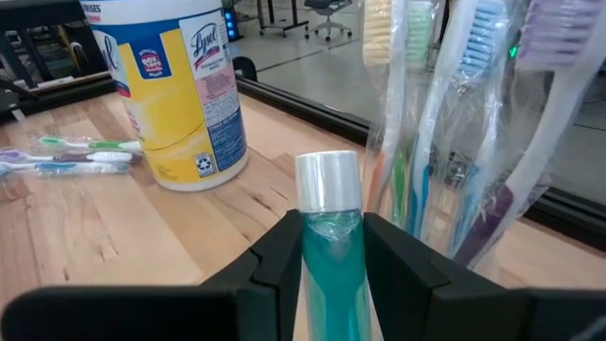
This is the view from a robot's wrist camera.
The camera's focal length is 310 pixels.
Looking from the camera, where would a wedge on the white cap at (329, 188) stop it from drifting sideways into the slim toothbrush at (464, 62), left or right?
Right
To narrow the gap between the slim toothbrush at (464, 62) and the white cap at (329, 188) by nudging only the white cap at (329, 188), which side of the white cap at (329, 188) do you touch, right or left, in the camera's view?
Left
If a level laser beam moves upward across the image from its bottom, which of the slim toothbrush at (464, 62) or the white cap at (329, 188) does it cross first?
The white cap
